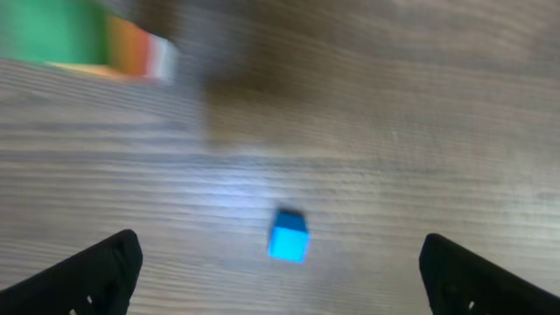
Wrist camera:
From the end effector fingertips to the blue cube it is 12.1 centimetres.
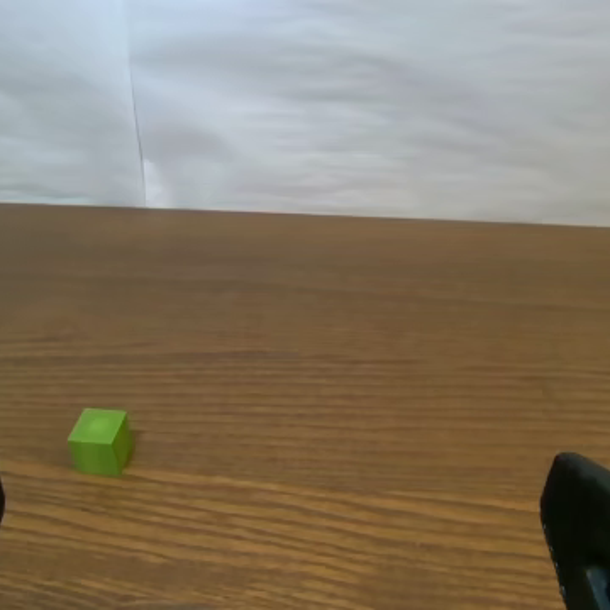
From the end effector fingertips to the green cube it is 22.9 centimetres.
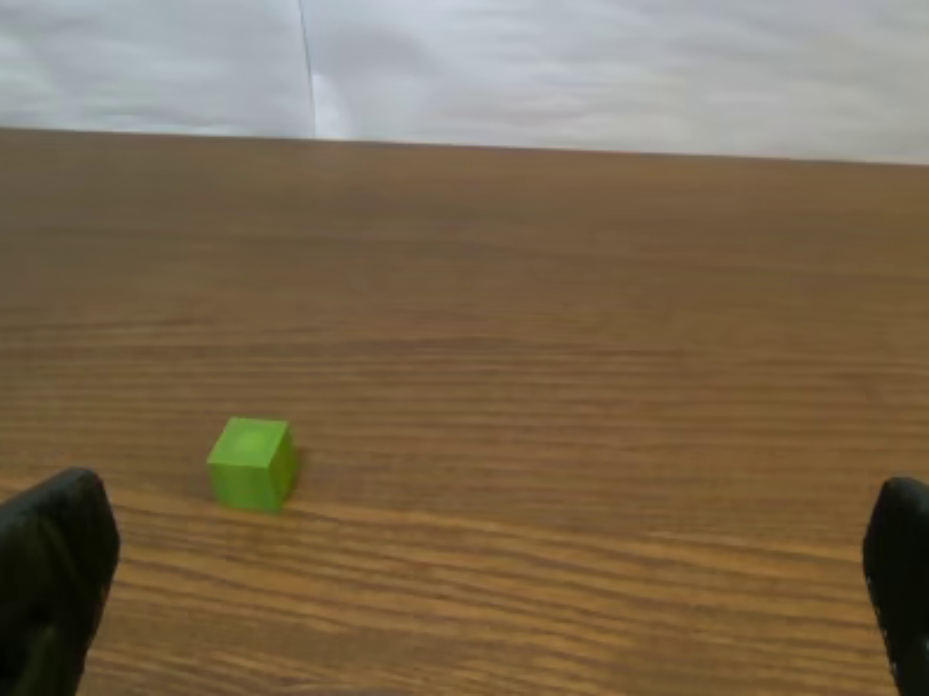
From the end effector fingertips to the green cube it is 23.0 centimetres.
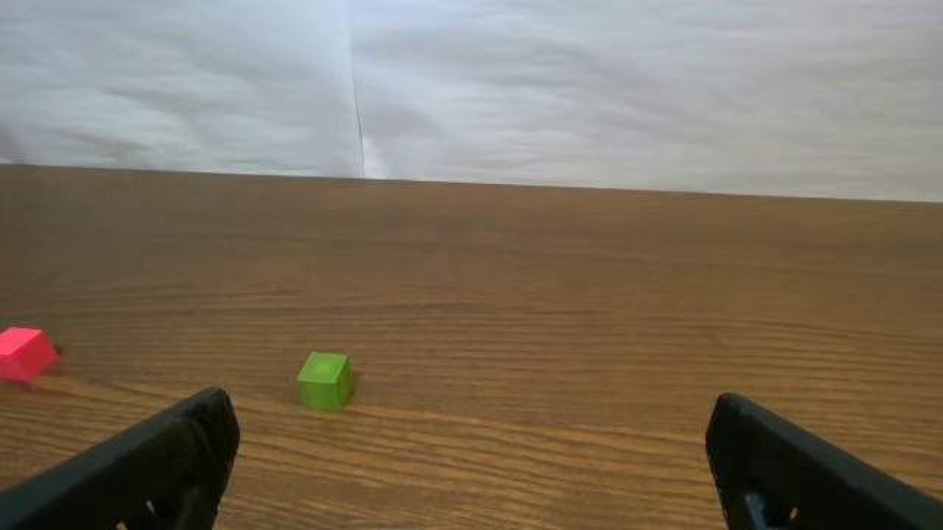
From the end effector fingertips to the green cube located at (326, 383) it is 22.6 centimetres.
